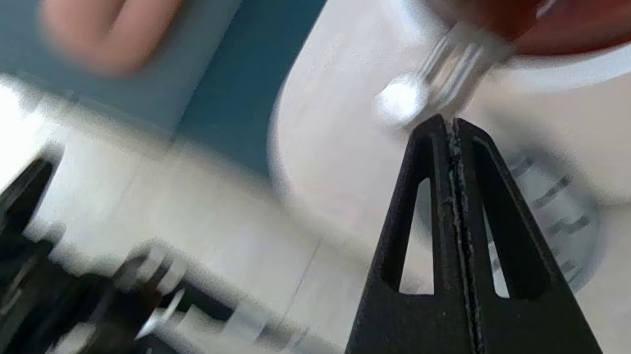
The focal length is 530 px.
drip tray position in the image: (562, 213)
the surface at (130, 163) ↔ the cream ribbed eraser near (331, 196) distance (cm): not found
